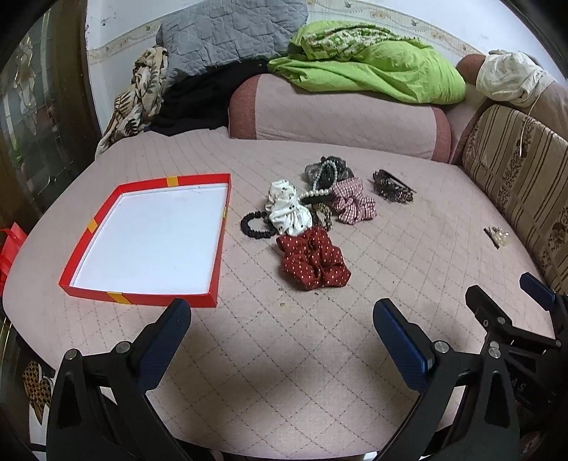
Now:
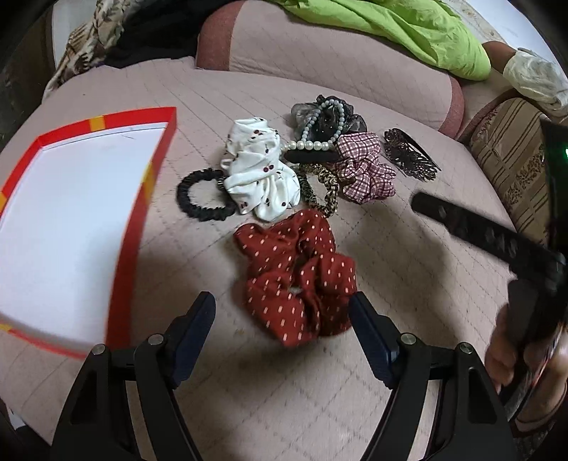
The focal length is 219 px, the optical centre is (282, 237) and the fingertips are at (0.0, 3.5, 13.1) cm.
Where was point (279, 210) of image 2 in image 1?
[299, 229]
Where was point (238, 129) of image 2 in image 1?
[273, 188]
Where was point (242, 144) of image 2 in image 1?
[277, 195]
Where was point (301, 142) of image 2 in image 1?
[311, 191]
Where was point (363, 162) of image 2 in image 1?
[350, 198]
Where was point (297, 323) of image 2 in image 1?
[309, 276]
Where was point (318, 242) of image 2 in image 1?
[321, 241]
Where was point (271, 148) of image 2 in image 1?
[292, 196]
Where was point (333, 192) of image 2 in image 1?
[327, 216]
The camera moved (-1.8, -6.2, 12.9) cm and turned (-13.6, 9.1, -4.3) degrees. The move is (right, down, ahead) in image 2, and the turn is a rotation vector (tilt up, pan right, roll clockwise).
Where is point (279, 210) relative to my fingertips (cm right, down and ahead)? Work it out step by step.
Same point in image 1: (299, 229)
Lens distortion: small
Without the rotation = (299, 229) rotated by (13.6, -9.1, 4.3) degrees = (267, 175)
Disparity in y = 175 − 210 = -35 px
Pixels from centre = 175 − 237 = -62 px
Depth = (focal length × move down − pixels from centre × move ahead) ÷ disparity = (219 × (-6.2) − (-62) × 12.9) ÷ (-35) = (-1357.8 − (-799.8)) ÷ (-35) = -558 ÷ (-35) = 15.9 cm
Right of the camera = (x − centre x) × depth ÷ focal length = (279 − 282) × 15.9 ÷ 219 = -0.2 cm
Down from the camera = (y − centre y) × depth ÷ focal length = (210 − 237) × 15.9 ÷ 219 = -2.0 cm
From the fingertips = (right, down, depth) − fingertips = (-0.2, -2.0, 15.9) − (0.0, 3.5, 13.1) = (-0.2, -5.5, 2.8) cm
Would closing now pinch that exact spot? no
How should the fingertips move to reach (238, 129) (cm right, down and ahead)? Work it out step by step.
Same point in image 1: (273, 188)
Lens distortion: too large to triangulate
Depth by eye ≈ 14.6 cm
Right of the camera ≈ -3.3 cm
Down from the camera ≈ -8.0 cm
From the fingertips = (right, down, depth) − fingertips = (-3.3, -8.0, 14.6) − (0.0, 3.5, 13.1) = (-3.3, -11.5, 1.5) cm
Would closing now pinch that exact spot? no
